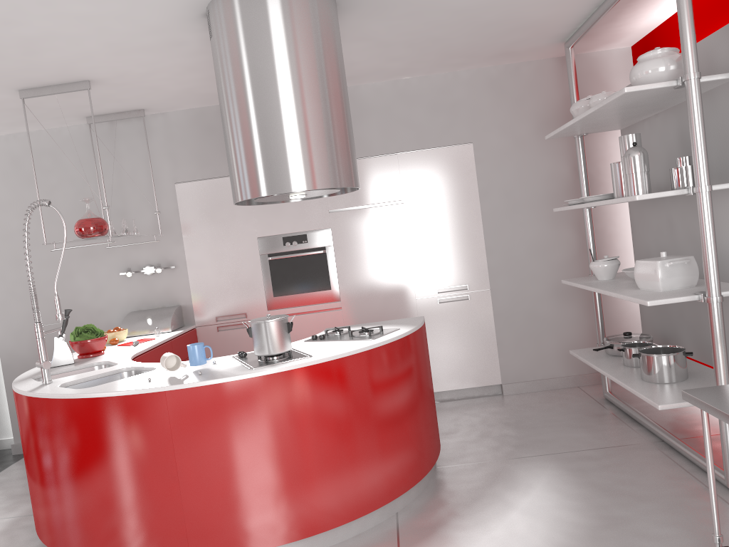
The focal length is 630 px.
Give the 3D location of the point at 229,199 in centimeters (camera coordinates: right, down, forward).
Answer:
(-108, -59, 506)

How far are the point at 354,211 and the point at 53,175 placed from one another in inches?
96.6

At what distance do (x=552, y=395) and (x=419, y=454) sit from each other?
1942mm

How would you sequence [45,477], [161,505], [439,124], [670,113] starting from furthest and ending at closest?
[439,124] → [670,113] → [45,477] → [161,505]

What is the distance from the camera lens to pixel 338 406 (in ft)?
9.62

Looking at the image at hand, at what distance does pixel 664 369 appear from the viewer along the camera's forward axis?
3.39 meters

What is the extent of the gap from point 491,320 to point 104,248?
3181 millimetres

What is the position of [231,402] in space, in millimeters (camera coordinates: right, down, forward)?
(-577, 561, 2741)

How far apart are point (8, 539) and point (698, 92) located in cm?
422

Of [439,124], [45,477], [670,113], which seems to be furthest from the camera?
[439,124]

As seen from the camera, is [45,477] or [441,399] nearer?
[45,477]

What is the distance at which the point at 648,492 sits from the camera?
3061 mm

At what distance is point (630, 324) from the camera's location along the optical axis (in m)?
5.03

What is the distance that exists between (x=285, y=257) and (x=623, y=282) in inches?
98.8

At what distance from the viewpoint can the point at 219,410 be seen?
2734 mm

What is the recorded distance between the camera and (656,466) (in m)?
3.35

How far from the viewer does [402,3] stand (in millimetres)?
3344

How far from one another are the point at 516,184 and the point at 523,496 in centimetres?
260

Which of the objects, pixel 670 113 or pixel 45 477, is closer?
pixel 45 477

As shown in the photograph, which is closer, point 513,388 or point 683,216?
point 683,216

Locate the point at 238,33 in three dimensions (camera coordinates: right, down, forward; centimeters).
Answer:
(-58, -110, 288)

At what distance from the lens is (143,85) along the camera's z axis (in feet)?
13.8

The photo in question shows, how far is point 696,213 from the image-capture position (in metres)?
3.61
